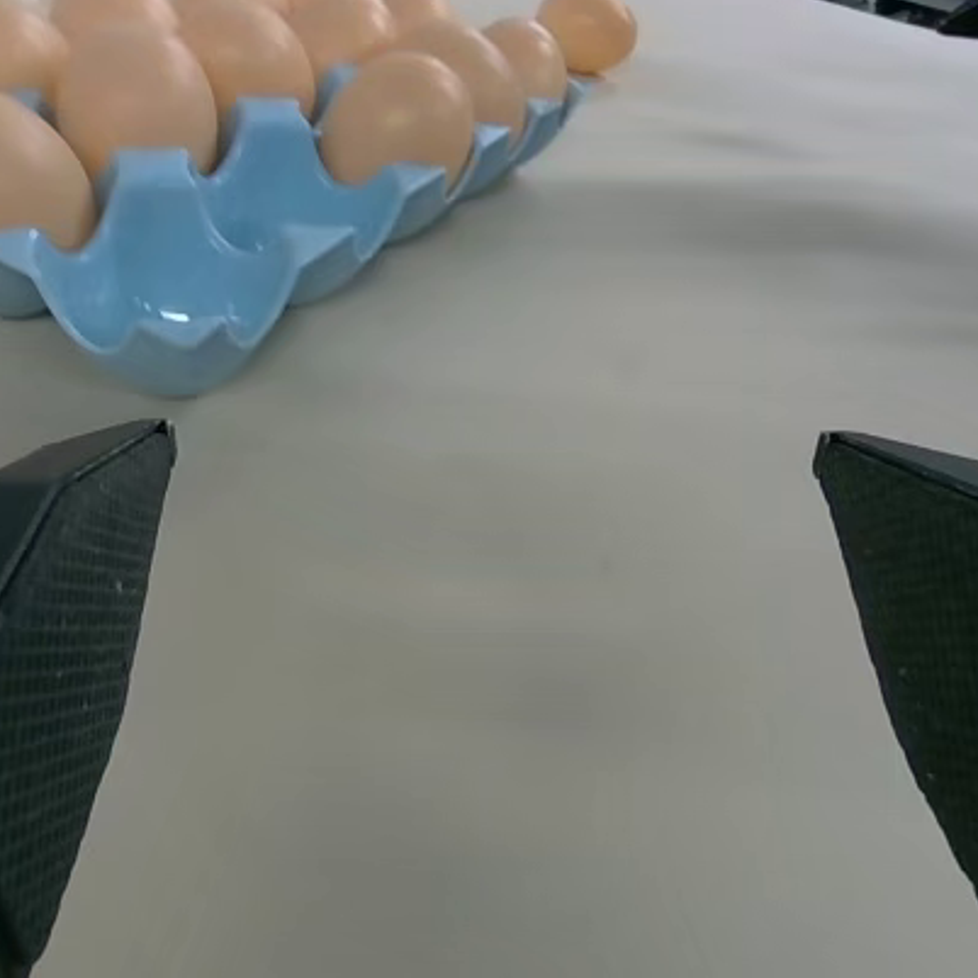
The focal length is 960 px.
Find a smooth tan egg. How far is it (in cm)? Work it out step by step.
Pixel: (407, 113)
Edges: (324, 117), (473, 117)
Apparent span = 473 - 324 = 149 px
Real span ≈ 4.0 cm
Depth = focal length × real span / apparent span = 960 × 4.0 / 149 = 25.8 cm
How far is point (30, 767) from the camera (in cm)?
6.8
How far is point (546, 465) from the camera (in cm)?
20.6
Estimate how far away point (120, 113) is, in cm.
22.6
